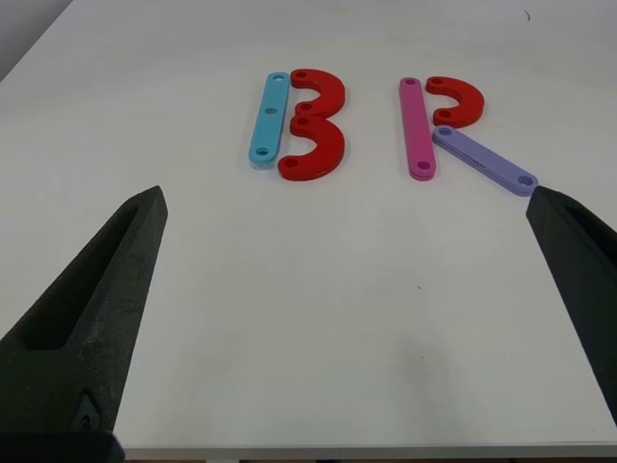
<question>how far away is the spot at (x=272, y=435) from the camera in this shot
Report lengths in metres.</question>
<answer>0.214 metres</answer>
<question>Give me the range from the camera to the spot at (x=230, y=450). Report lengths in metres.</question>
<answer>0.211 metres</answer>
<question>Does the spot at (x=306, y=217) fall at a range of less than 0.55 metres from the camera? (yes/no)</question>
<answer>yes</answer>
<question>What's the depth of the spot at (x=117, y=90) in this frame in metres?</question>
<answer>0.414 metres</answer>
<question>Estimate the camera's range to the spot at (x=221, y=230). Report lengths in metres.</question>
<answer>0.297 metres</answer>
